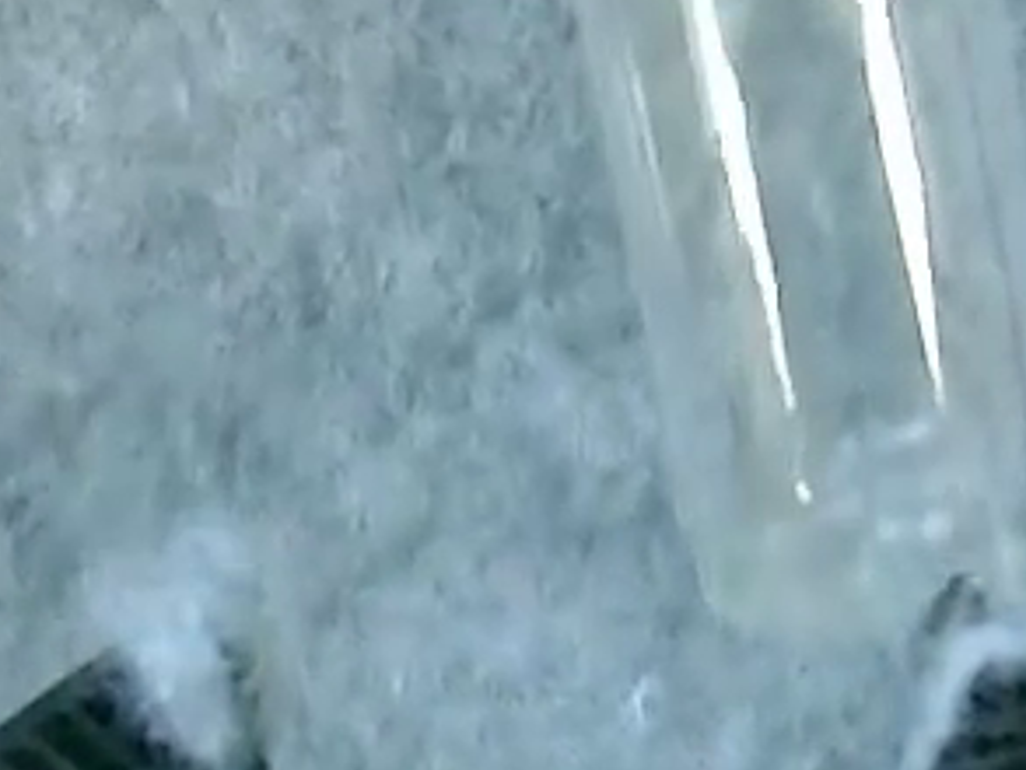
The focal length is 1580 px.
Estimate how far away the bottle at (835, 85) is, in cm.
18.0
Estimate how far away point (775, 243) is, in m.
0.19
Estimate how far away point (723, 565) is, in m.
0.20
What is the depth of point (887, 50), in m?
0.19
